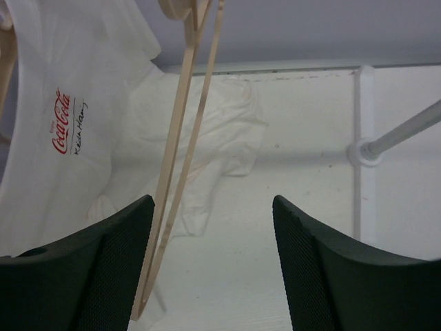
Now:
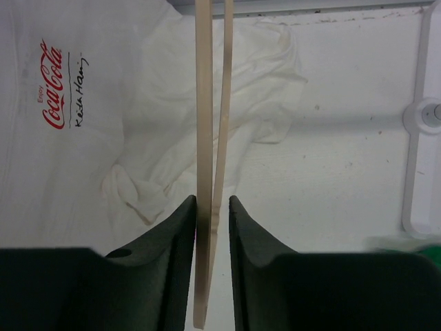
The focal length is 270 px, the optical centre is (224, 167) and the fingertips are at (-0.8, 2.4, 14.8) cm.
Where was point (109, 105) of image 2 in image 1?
[101, 140]
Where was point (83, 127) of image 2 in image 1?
[79, 155]
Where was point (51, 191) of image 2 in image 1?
[51, 204]
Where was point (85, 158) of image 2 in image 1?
[78, 181]
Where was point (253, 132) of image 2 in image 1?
[223, 165]
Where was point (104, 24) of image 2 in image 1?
[101, 78]
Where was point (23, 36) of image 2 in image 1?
[46, 85]
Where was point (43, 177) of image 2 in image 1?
[47, 190]
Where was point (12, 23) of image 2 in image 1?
[41, 77]
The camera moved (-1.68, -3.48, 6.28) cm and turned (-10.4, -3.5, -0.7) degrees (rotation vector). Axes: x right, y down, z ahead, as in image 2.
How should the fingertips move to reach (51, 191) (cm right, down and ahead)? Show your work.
In image 1: (51, 204)
Lens distortion: small
Without the rotation = (51, 204) rotated by (10.4, 3.5, 0.7) degrees = (74, 152)
Parallax in y = 152 - 191 = -39 px
Pixels from centre = 152 - 167 = -15 px
Depth = (focal length × move down - pixels from centre × move ahead) / parallax = (270 × (-3.48) - (-15) × 6.28) / (-39) = (-939.6 - (-94.2)) / (-39) = -845.4 / (-39) = 21.7 cm
Right of the camera ≈ -14.2 cm
Down from the camera ≈ 1.9 cm
Offset = (right, down, depth) - fingertips = (-14.2, 1.9, 21.7) - (-0.8, 2.4, 14.8) = (-13.4, -0.5, 6.9) cm
Would the fingertips close on that exact spot? no
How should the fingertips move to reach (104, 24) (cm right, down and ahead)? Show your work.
In image 1: (101, 78)
Lens distortion: small
Without the rotation = (101, 78) rotated by (10.4, 3.5, 0.7) degrees = (113, 21)
Parallax in x = 113 - 104 = 9 px, too small to triangulate
Estimated depth ≈ 27.1 cm
Right of the camera ≈ -12.3 cm
Down from the camera ≈ -14.6 cm
Offset = (right, down, depth) - fingertips = (-12.3, -14.6, 27.1) - (-0.8, 2.4, 14.8) = (-11.5, -17.0, 12.3) cm
Would the fingertips close on that exact spot? no
